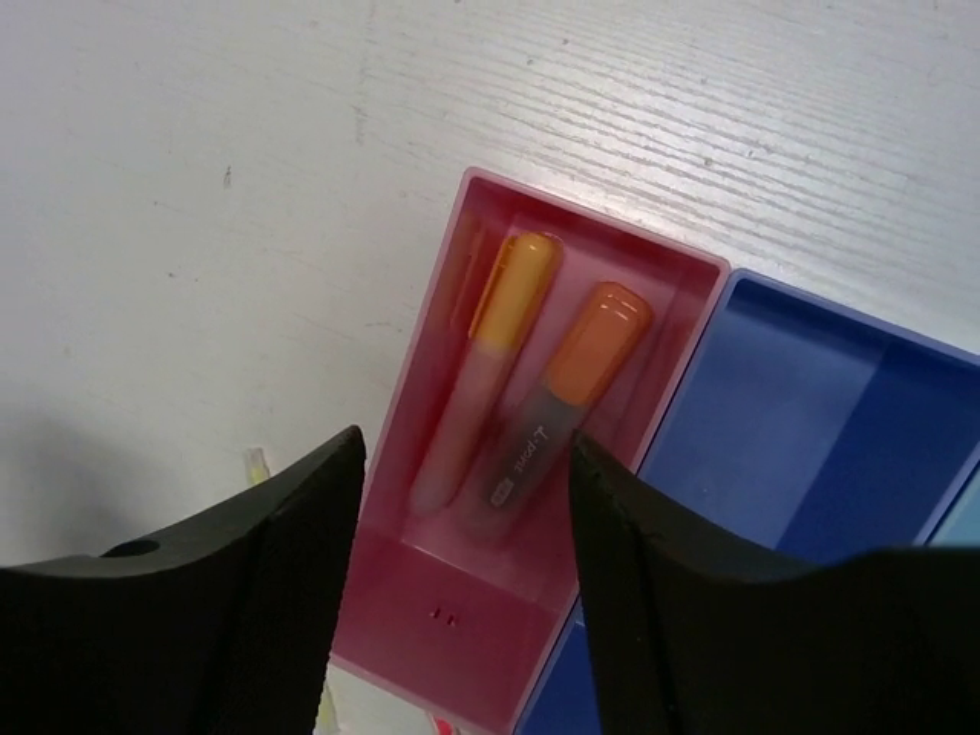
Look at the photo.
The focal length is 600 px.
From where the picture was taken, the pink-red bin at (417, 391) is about 19.6 cm away.
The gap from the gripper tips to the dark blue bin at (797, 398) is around 13.9 cm.
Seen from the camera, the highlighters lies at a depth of 22.3 cm.
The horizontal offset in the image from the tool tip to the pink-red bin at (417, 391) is 1.8 cm to the left.
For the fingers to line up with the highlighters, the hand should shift 0.8 cm to the right.
